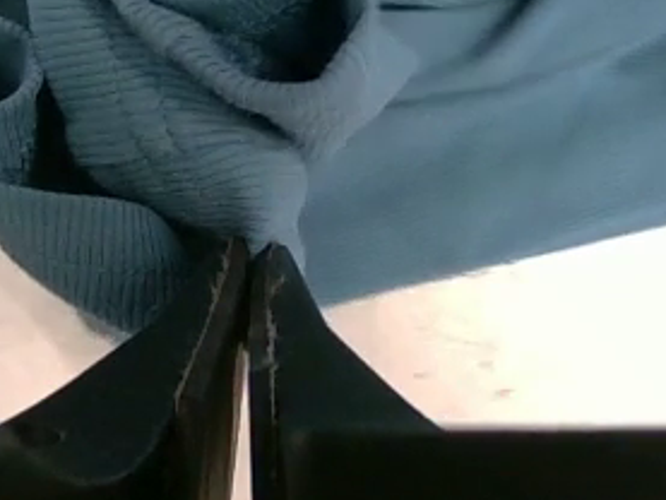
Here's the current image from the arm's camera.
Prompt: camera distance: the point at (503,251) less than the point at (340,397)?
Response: Nope.

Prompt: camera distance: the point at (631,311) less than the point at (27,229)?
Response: Nope.

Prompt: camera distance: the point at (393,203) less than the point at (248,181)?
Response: Nope.

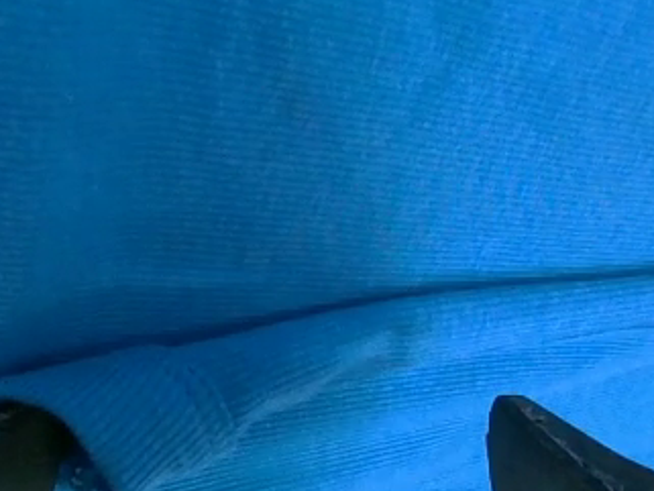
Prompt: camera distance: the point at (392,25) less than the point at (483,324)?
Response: Yep.

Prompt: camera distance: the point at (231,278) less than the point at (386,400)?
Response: Yep.

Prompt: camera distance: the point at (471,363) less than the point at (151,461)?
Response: Nope.

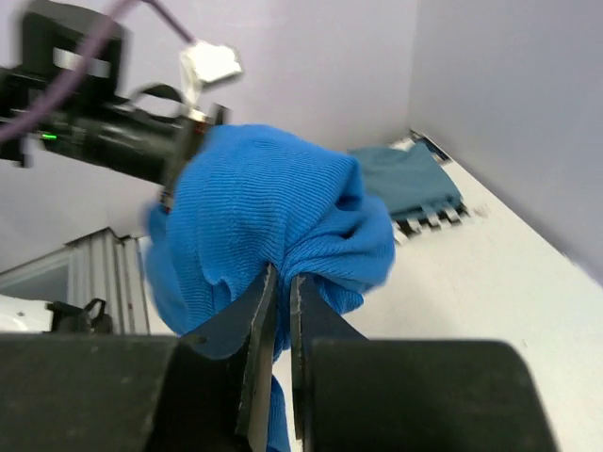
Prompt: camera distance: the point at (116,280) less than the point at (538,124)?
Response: Nope.

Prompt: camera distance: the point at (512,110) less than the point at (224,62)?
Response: Nope.

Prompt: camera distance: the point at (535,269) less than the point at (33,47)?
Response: Nope.

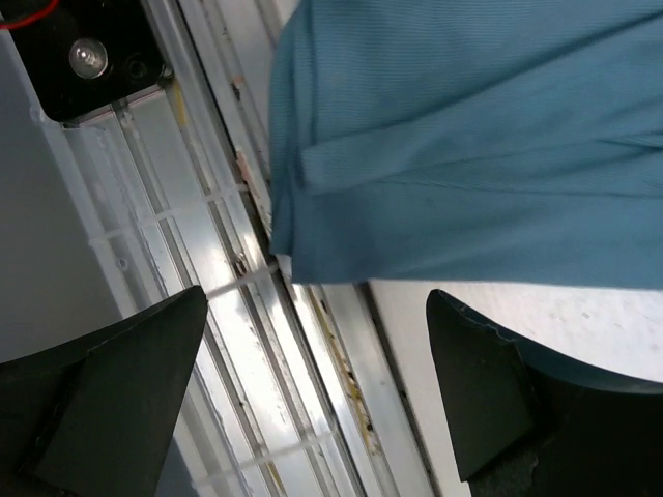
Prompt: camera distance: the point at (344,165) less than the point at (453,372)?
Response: Nope.

